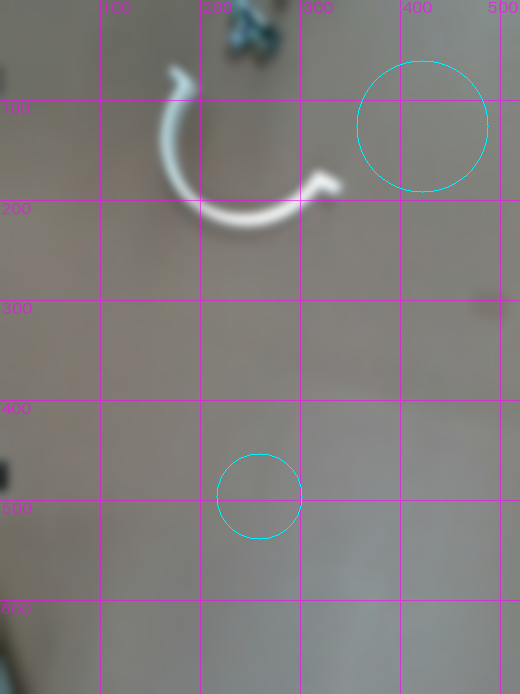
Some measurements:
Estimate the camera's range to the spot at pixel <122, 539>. approx. 60.1cm
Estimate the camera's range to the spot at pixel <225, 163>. approx. 57.0cm
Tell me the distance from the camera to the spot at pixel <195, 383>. approx. 58.4cm
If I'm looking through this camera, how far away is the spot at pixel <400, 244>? approx. 55.0cm
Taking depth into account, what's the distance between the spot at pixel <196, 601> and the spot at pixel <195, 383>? approx. 20.9cm
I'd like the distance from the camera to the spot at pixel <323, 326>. approx. 56.4cm
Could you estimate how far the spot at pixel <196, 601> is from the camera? approx. 59.3cm
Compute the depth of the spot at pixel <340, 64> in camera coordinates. approx. 55.1cm
